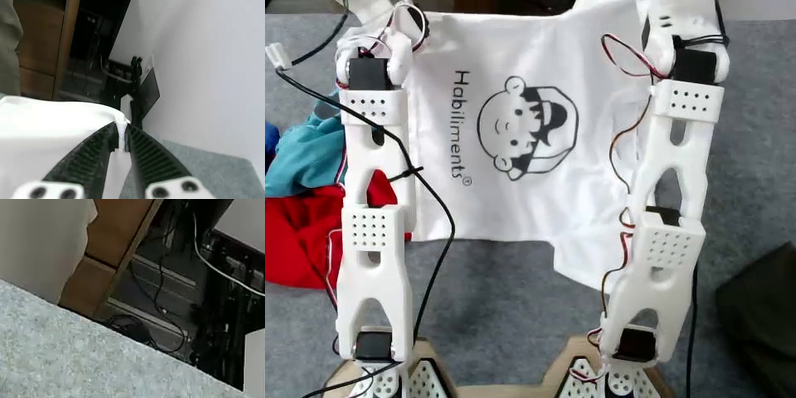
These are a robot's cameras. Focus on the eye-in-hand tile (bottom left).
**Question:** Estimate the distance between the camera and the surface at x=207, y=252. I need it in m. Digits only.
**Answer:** 1.36

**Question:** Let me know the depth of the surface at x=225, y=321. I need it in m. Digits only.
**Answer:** 1.17

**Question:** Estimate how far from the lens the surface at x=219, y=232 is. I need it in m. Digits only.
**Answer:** 1.32

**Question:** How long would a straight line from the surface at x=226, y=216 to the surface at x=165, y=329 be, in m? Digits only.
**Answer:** 0.37

